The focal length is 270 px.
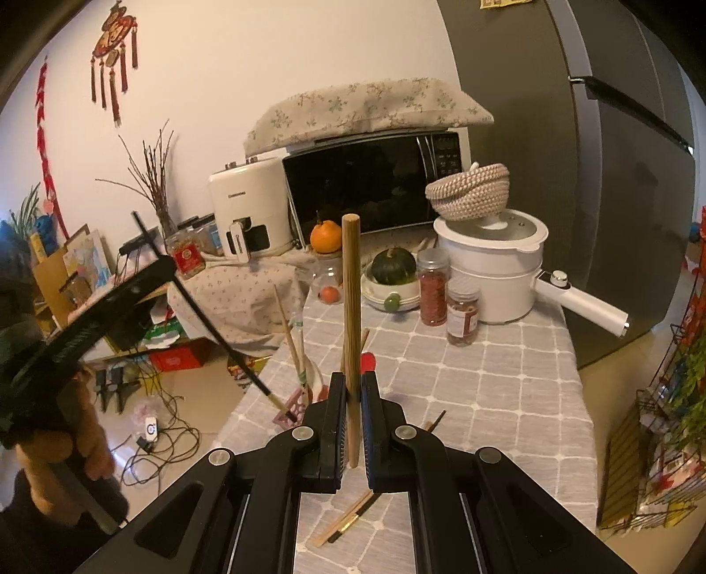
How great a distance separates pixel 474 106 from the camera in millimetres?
457

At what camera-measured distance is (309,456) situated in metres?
0.073

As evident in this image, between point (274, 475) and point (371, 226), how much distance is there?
672mm

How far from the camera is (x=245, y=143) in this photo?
1.576 ft

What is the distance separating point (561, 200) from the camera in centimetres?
45.7

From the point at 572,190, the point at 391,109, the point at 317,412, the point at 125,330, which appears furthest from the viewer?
the point at 125,330

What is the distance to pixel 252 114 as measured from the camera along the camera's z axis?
716mm

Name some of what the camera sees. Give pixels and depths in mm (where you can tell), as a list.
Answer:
- wooden chopstick [351,336]
- woven basket [470,190]: 409 mm
- orange [325,236]: 573 mm
- grey checked tablecloth [486,389]: 385 mm
- green squash [393,265]: 569 mm

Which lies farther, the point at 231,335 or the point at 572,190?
the point at 231,335

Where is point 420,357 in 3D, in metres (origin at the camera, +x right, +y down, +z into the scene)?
(0.116, 0.085, 0.471)

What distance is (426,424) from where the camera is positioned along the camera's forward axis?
0.361m

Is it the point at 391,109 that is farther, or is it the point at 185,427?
the point at 185,427

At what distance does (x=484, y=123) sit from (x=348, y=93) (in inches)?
12.68

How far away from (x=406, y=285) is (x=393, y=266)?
0.057m

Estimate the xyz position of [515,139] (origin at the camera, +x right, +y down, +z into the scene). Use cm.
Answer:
(44.4, -47.3, 54.6)

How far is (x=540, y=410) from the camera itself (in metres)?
0.320

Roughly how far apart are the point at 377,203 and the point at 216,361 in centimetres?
90.8

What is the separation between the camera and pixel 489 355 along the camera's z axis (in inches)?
17.26
